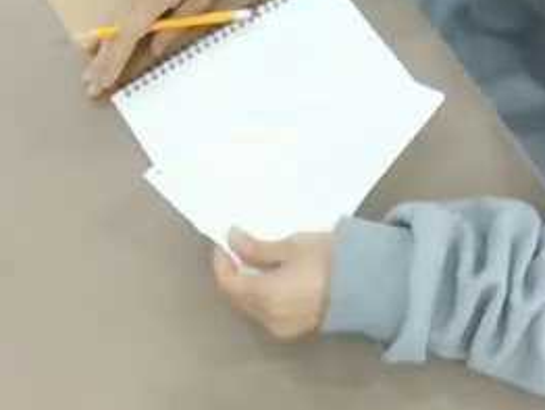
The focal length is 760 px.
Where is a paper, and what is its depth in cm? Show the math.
Position in the image: (271, 125)
Opposite edges: (165, 197), (394, 55)
Size in pixels = sqrt((394 - 165)**2 + (197 - 55)**2) = 269 px
True size ~ 21.5 cm
Depth = focal length * true size / size in pixels = 760 * 21.5 / 269 = 60.7 cm
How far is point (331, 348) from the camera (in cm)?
55.3
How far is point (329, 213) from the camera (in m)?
0.568
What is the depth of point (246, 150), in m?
0.578
